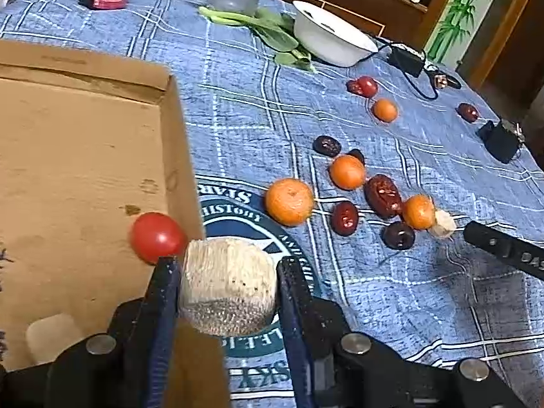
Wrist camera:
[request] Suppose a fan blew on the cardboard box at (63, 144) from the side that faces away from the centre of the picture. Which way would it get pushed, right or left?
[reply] Right
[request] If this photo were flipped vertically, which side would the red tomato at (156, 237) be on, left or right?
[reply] Left
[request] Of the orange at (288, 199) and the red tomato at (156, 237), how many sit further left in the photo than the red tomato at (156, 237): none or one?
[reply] None
